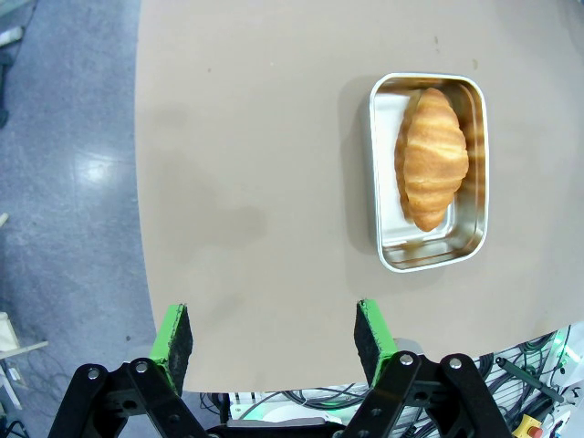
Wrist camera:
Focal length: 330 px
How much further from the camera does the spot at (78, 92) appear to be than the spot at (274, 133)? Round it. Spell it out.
twenty-seven inches

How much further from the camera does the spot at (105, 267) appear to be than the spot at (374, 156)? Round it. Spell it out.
thirty-four inches

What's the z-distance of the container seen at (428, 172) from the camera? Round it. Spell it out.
twelve inches

